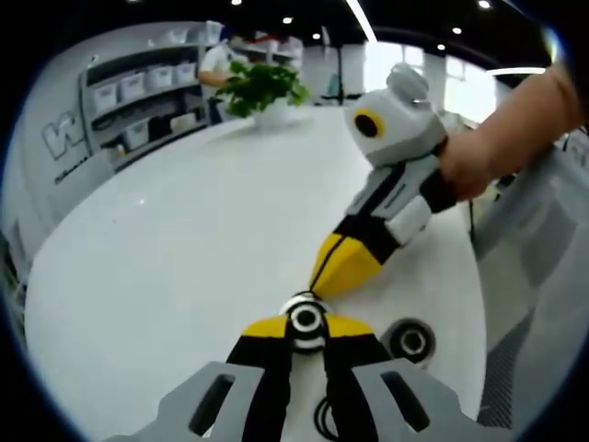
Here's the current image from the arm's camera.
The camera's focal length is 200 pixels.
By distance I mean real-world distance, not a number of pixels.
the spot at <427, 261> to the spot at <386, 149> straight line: 12.2 cm
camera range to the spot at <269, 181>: 32.4 cm
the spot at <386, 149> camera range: 14.2 cm
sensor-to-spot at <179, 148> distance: 67.0 cm
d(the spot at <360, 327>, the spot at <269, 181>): 28.1 cm
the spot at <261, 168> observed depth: 37.5 cm
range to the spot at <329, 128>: 66.9 cm
